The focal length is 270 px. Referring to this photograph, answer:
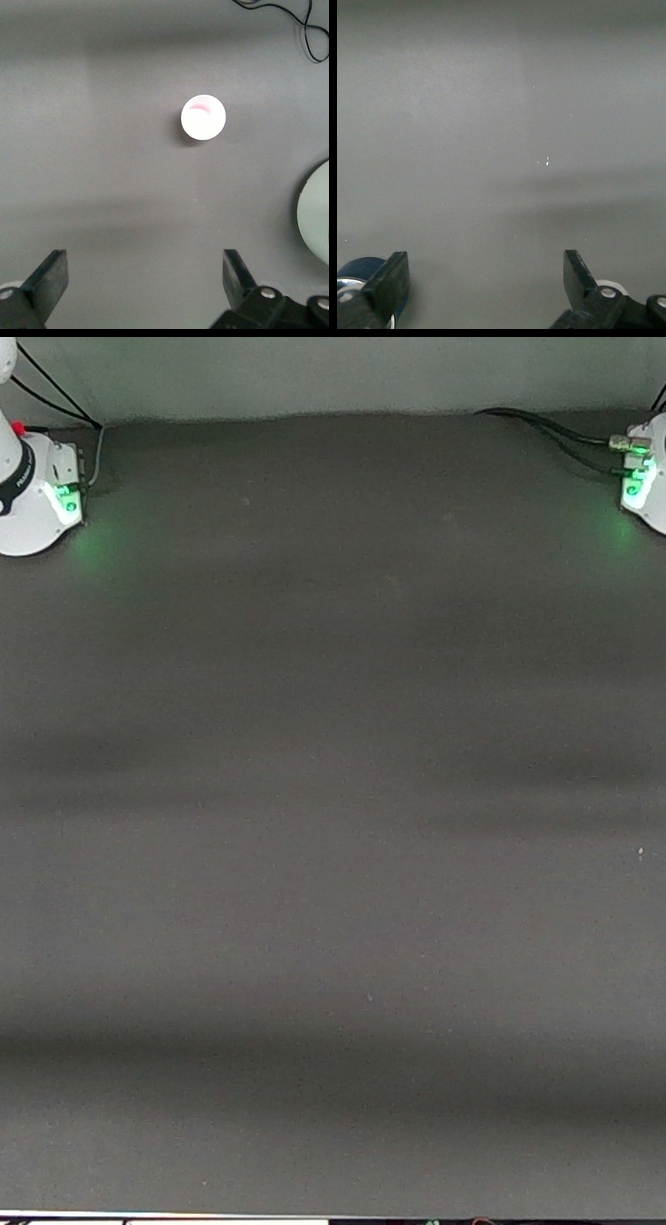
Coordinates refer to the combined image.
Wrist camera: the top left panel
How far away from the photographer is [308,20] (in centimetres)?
50.7

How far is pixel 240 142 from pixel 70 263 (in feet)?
1.472

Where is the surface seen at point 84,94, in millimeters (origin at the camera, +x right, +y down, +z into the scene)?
(-161, -140, 525)

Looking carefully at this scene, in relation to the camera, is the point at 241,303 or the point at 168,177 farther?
the point at 168,177

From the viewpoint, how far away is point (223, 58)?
1.696ft

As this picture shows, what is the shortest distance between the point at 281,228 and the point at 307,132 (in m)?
0.207

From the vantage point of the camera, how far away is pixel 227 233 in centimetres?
56.8

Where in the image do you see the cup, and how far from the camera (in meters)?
(203, 118), 0.523 meters

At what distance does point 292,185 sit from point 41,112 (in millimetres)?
537

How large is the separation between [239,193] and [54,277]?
1.553 ft

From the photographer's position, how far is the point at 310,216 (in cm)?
50.5

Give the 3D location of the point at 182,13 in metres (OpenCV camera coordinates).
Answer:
(0.034, -0.288, 0.504)

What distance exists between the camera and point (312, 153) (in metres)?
0.544

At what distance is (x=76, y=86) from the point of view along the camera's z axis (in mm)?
522

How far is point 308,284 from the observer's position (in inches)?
23.08

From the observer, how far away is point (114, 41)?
0.511 metres

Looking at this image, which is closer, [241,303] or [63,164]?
[241,303]

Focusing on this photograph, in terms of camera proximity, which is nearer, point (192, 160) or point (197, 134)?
point (197, 134)
